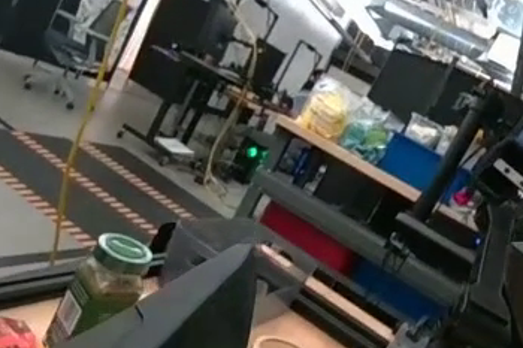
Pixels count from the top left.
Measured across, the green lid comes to 42 millimeters.
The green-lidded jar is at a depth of 374 millimeters.
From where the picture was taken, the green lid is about 379 millimeters away.
